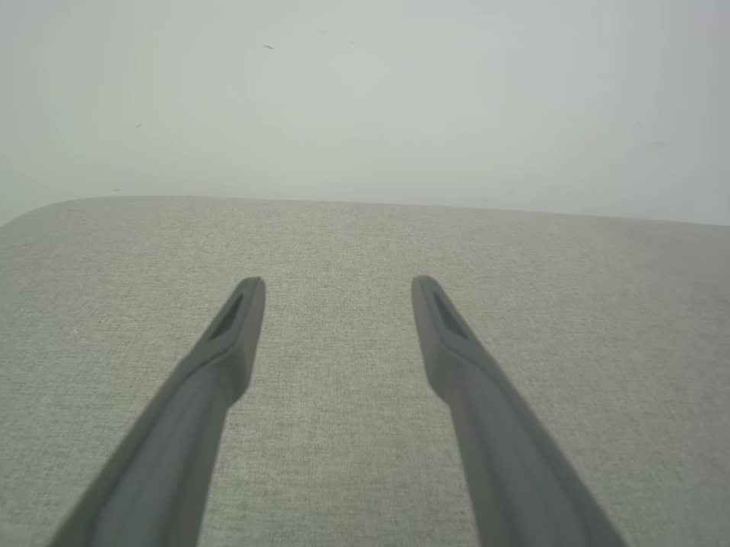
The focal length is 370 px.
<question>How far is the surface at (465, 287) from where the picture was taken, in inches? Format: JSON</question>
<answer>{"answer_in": 12.4}</answer>
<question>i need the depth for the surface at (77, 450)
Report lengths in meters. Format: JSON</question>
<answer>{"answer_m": 0.181}</answer>
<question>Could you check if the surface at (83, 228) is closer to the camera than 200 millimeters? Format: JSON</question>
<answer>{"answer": false}</answer>
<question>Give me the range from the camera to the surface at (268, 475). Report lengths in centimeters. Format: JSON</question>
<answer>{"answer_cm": 18.3}</answer>
